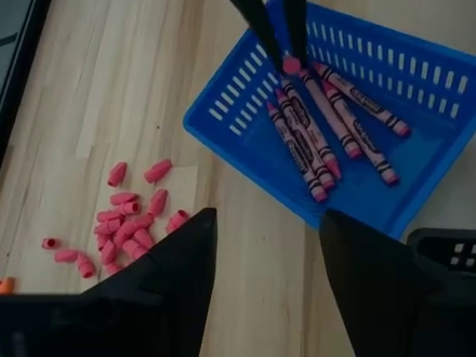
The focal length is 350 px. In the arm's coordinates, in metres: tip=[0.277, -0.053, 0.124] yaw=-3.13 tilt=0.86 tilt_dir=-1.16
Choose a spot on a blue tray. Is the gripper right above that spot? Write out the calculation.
Blue tray: pixel (440, 87)
Spot straight below the gripper: (346, 274)
Gap right in the picture ≈ 0.070 m
Gap up in the picture ≈ 0.093 m
Picture right, in the arm's axes = (cos(yaw), sin(yaw)) = (cos(-3.13), sin(-3.13)) = (-1.000, -0.012)
Picture up, in the arm's axes = (-sin(yaw), cos(yaw)) = (0.012, -1.000)
Move = gap right × picture right + gap up × picture up = 0.070 × (-1.000, -0.012) + 0.093 × (0.012, -1.000) = (-0.069, -0.094) m
Goal = tip + move = (0.277, -0.053) + (-0.069, -0.094) = (0.208, -0.147) m
Length of the move = √((-0.069)² + (-0.094)²) = 0.117 m
Lined up (within 0.02 m)? 0.117 ≥ 0.02, so no
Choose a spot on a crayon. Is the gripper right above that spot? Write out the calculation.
Crayon: pixel (368, 104)
Spot straight below the gripper: (346, 274)
Gap right in the picture ≈ 0.030 m
Gap up in the picture ≈ 0.106 m
Picture right, in the arm's axes = (cos(yaw), sin(yaw)) = (cos(-3.13), sin(-3.13)) = (-1.000, -0.012)
Picture up, in the arm's axes = (-sin(yaw), cos(yaw)) = (0.012, -1.000)
Move = gap right × picture right + gap up × picture up = 0.030 × (-1.000, -0.012) + 0.106 × (0.012, -1.000) = (-0.029, -0.106) m
Goal = tip + move = (0.277, -0.053) + (-0.029, -0.106) = (0.248, -0.159) m
Length of the move = √((-0.029)² + (-0.106)²) = 0.110 m
Lined up (within 0.02 m)? 0.110 ≥ 0.02, so no
